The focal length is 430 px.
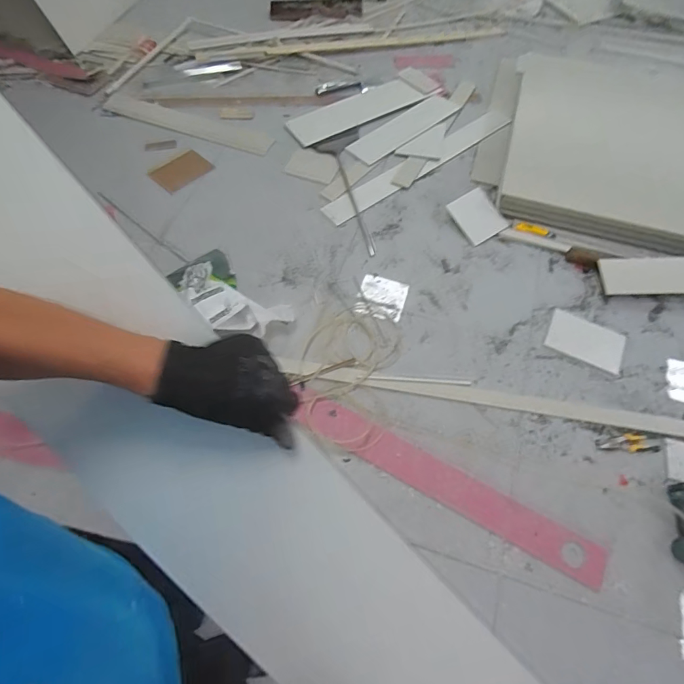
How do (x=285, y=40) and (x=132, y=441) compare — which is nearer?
(x=132, y=441)

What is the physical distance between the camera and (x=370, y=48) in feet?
7.06

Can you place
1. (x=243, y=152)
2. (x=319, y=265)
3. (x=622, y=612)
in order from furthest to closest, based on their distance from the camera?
1. (x=243, y=152)
2. (x=319, y=265)
3. (x=622, y=612)

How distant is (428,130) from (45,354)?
1.95 metres

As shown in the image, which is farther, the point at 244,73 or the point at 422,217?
the point at 244,73

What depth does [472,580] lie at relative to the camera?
1191 millimetres

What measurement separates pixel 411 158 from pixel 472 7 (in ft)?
3.31

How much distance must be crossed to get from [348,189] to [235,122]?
63.6 centimetres

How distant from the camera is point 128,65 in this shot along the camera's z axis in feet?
6.35

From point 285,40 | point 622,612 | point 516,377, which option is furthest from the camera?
point 285,40

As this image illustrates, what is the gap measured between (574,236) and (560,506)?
3.225 ft

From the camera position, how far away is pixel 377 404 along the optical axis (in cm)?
141.6

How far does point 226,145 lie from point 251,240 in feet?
1.75

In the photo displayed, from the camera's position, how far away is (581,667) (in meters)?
1.06

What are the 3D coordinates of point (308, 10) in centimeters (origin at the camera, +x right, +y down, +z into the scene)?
(-16.3, -168.1, 214.7)

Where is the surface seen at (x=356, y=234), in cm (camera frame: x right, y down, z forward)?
(6.1, -43.9, 173.7)

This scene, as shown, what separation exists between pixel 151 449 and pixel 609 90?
2.25 metres

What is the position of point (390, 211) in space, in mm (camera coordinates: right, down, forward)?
(206, -545, 1775)

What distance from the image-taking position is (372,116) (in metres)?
1.95

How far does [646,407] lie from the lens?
1.37 m

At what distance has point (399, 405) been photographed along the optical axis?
1413 millimetres

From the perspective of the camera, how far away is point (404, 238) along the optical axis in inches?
67.80
